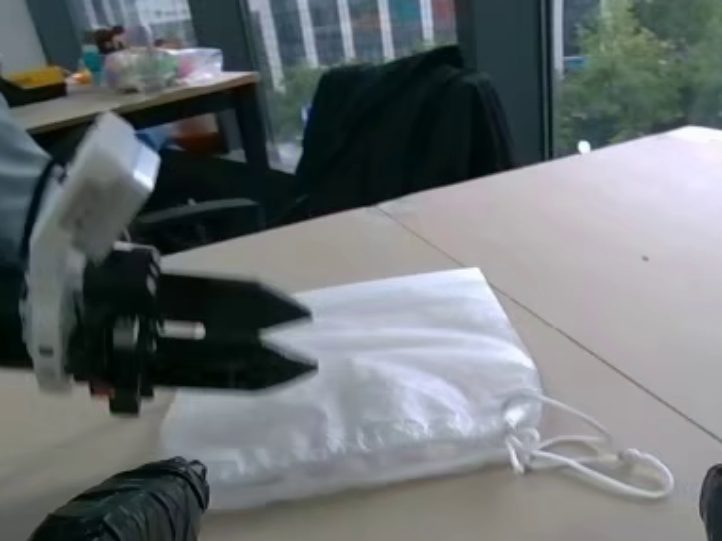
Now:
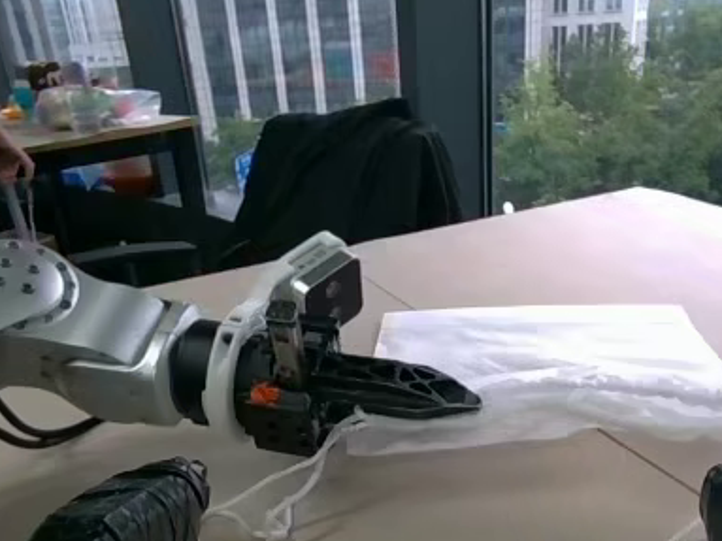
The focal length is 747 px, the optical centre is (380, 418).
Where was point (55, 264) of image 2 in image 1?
moved
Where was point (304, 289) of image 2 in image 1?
moved
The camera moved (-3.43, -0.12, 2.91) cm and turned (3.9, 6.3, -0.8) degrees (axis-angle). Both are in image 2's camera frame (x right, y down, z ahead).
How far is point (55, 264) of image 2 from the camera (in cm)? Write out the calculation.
Match in image 1: it moved, so can't triangulate
Depth ~ 33.9 cm
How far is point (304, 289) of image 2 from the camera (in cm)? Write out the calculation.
Match in image 1: it moved, so can't triangulate
Depth ~ 33.9 cm
